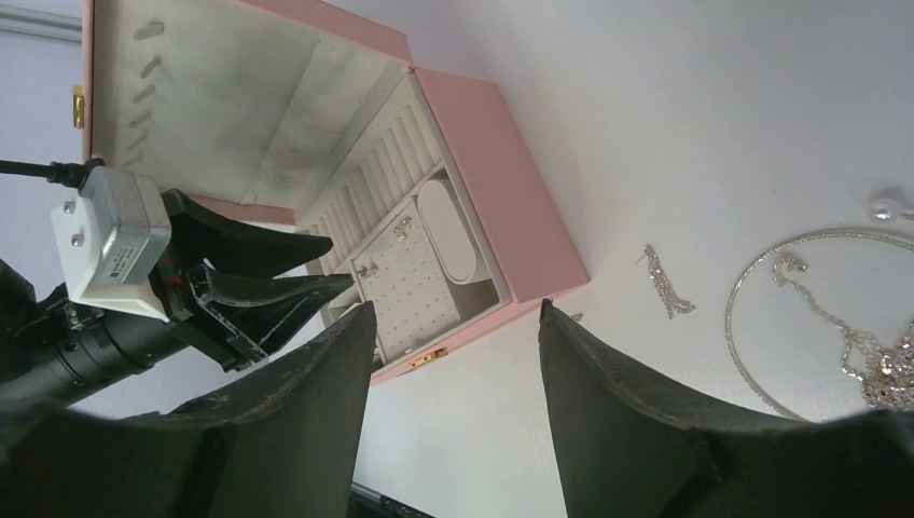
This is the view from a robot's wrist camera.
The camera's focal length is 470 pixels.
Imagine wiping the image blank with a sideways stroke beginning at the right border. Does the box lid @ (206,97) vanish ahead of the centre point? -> No.
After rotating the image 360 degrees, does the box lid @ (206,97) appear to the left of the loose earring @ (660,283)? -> Yes.
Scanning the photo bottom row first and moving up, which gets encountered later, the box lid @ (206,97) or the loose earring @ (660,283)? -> The box lid.
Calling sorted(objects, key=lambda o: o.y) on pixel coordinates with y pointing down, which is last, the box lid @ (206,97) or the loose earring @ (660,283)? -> The loose earring.
